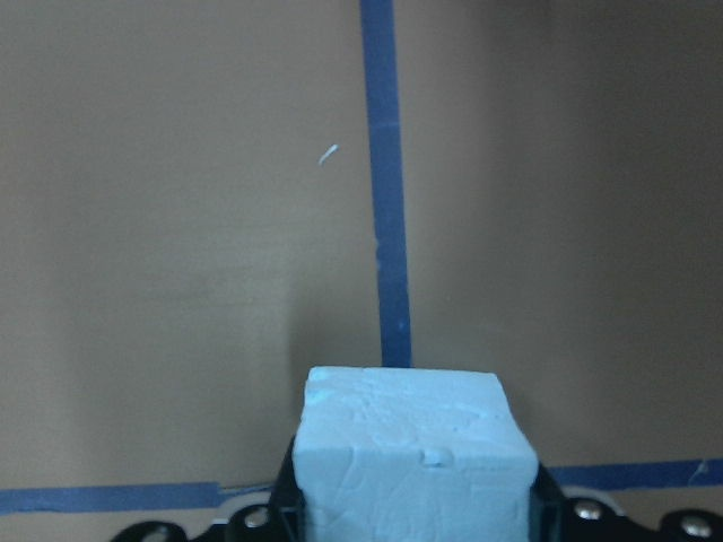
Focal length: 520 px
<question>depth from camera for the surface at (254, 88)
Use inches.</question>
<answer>roughly 6.4 in</answer>
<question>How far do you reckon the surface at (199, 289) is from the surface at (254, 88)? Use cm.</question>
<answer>roughly 6.7 cm</answer>
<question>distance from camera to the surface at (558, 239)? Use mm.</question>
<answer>roughly 167 mm</answer>
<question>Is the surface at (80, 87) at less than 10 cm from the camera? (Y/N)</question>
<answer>N</answer>
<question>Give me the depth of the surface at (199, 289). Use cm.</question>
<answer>roughly 17.3 cm</answer>
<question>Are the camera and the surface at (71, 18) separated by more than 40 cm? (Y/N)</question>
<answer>N</answer>
